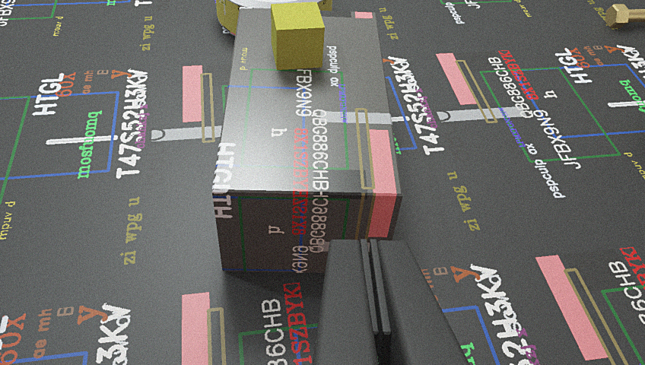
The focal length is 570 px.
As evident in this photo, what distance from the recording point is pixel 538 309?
10.77 inches

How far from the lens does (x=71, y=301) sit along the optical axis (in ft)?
0.862

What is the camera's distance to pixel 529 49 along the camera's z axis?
421 mm

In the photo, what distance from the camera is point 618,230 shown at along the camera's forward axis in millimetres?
310

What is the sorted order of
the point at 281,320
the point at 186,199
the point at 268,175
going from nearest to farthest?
the point at 268,175
the point at 281,320
the point at 186,199

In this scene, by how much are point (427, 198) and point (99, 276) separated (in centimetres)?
17.4

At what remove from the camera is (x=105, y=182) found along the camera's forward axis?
1.024 feet

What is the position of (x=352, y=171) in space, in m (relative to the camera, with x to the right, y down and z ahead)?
(0.013, -0.005, 0.245)

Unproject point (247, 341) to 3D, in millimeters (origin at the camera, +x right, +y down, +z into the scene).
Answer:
(-33, 70, 255)

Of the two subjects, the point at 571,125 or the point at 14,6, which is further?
the point at 14,6

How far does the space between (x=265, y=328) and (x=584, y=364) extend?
0.144 m

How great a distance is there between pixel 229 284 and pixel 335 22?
15.6 centimetres

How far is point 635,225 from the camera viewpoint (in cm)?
31.3

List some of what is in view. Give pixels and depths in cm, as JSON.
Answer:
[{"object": "box", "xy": [304, 149], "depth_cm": 25.3}, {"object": "block", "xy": [297, 35], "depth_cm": 27.7}]

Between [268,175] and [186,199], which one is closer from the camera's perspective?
[268,175]

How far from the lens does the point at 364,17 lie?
12.90 inches

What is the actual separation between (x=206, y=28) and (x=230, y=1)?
1.52 inches

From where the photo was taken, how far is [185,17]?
0.425 meters
